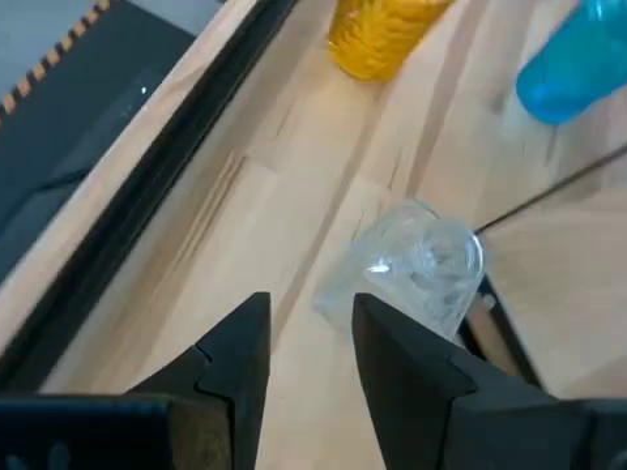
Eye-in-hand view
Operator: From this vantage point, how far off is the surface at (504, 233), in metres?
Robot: Roughly 0.248 metres from the viewpoint.
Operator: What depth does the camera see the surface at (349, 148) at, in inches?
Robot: 11.6 inches, roughly.
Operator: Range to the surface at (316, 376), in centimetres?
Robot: It's about 23.3 centimetres away.
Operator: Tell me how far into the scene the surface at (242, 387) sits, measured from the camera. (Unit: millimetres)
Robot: About 61 millimetres from the camera.
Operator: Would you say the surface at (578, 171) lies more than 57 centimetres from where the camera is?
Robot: no
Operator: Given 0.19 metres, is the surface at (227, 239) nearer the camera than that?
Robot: no
